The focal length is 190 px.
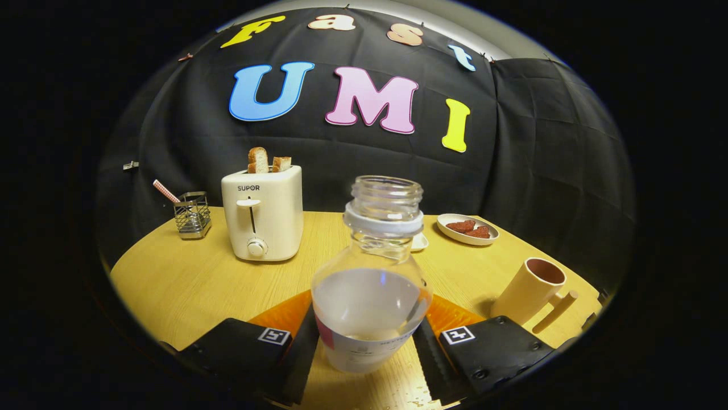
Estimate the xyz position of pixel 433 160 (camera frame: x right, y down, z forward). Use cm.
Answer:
(27.0, -24.5, 71.4)

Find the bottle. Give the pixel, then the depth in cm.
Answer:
(372,285), 8.2 cm

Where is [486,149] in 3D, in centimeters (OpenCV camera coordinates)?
(64.7, -39.6, 81.9)

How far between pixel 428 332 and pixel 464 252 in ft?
1.161

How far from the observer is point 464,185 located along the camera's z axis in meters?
0.827

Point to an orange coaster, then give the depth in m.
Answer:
[284,313], 0.094 m

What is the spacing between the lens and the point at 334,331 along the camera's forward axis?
76 mm

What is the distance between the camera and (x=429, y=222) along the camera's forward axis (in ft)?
1.799

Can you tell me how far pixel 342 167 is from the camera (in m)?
0.606

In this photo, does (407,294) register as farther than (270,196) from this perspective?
No

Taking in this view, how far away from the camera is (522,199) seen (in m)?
0.765

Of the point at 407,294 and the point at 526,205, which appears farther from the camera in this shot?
the point at 526,205

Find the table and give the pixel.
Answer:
(182, 285)

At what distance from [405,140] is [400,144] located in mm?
32

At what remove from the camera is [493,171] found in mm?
884

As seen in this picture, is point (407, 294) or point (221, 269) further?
point (221, 269)

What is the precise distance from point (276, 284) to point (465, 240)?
1.368 ft

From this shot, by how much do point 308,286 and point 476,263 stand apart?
0.326 meters

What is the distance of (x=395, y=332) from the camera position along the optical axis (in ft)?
0.240

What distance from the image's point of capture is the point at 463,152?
0.763 m
